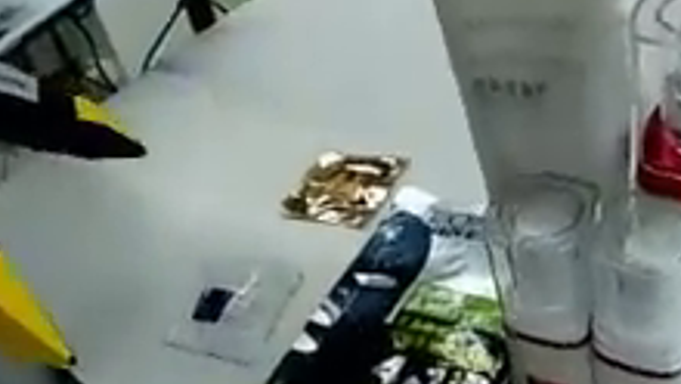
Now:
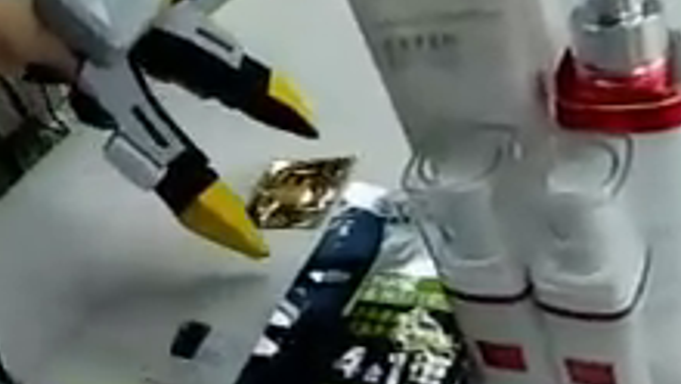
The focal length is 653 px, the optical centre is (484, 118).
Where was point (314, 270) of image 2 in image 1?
[359, 272]
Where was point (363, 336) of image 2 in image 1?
[405, 346]
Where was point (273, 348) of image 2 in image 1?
[312, 345]
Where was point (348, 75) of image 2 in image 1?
[410, 74]
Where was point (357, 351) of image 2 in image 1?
[397, 360]
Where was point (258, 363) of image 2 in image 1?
[295, 359]
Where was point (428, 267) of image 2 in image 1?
[478, 288]
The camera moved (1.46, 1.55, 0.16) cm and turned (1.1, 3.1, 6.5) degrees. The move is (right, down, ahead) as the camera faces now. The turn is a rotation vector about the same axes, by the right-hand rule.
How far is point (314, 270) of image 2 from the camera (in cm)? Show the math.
Same point in image 1: (359, 272)
Lens distortion: too large to triangulate
Depth: about 32.0 cm
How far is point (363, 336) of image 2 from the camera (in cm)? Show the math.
Same point in image 1: (405, 346)
Lens distortion: too large to triangulate
Depth: about 27.5 cm
